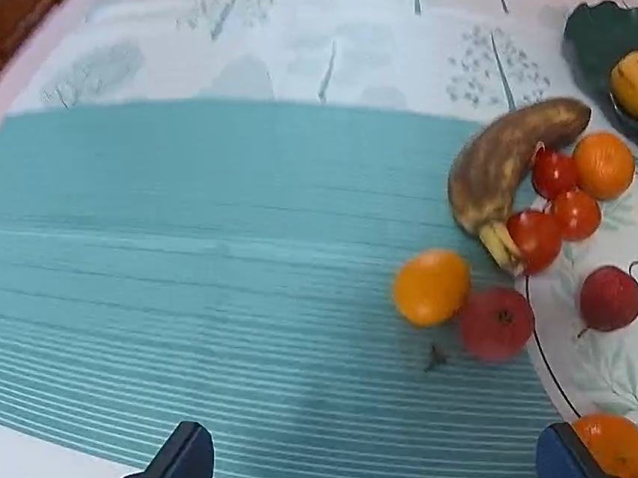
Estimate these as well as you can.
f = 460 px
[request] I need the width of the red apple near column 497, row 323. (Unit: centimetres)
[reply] 3.5 centimetres
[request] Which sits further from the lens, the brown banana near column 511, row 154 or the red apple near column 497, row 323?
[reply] The brown banana
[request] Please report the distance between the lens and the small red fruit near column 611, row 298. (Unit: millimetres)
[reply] 200 millimetres
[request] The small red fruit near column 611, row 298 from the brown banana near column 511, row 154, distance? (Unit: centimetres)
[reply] 8.8 centimetres
